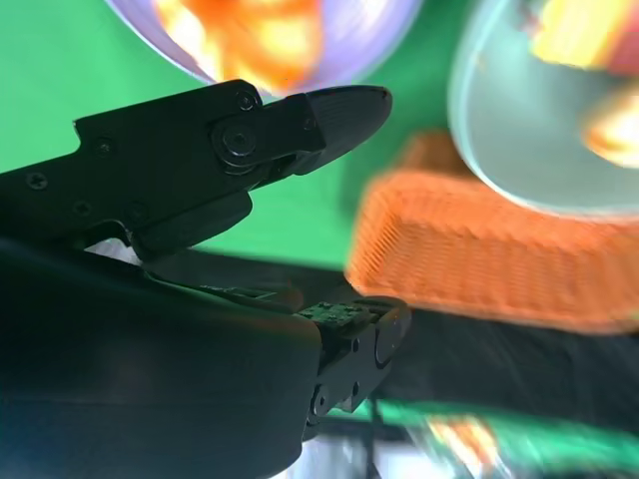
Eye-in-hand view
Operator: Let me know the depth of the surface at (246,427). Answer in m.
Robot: 0.066 metres.
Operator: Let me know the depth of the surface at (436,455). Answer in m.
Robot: 0.921 metres.
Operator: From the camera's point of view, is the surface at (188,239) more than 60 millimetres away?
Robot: Yes.
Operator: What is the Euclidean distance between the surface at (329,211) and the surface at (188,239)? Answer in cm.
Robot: 34.7 centimetres.
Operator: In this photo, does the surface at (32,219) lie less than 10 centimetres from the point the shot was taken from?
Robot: Yes.
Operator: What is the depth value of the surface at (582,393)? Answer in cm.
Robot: 90.0 centimetres.
